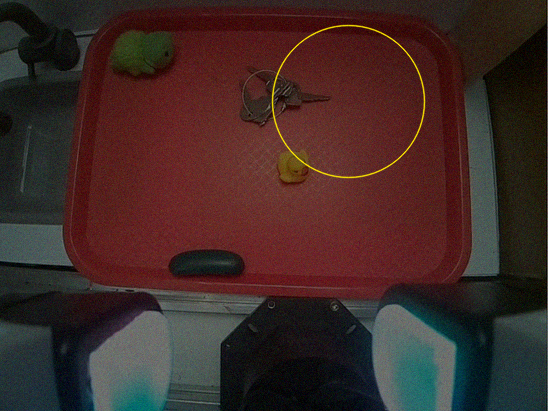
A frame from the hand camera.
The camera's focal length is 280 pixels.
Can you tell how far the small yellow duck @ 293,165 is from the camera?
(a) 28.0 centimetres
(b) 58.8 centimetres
a
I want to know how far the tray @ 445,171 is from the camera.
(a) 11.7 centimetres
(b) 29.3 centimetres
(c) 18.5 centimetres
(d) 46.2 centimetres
b
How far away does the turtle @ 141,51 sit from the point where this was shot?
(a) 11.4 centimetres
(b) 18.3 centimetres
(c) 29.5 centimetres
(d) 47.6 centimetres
c
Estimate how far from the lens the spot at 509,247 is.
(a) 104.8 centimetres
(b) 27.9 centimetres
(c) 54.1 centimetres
b
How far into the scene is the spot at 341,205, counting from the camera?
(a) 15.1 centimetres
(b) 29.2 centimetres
b
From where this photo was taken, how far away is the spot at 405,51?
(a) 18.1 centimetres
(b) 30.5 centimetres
b
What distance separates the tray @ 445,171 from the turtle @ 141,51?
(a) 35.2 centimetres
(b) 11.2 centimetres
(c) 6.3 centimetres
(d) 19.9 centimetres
a
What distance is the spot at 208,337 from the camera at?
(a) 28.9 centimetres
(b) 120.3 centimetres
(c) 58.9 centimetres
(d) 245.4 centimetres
a
